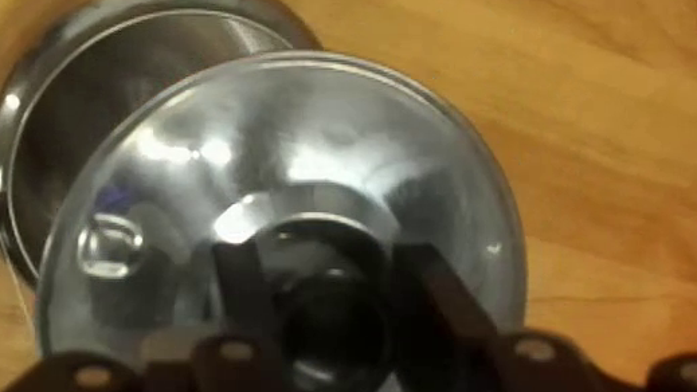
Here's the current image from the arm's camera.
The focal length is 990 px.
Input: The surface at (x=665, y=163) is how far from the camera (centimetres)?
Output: 42.5 centimeters.
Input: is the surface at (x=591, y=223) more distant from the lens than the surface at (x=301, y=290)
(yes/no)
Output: Yes.
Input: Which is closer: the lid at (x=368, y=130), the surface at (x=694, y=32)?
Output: The lid at (x=368, y=130).
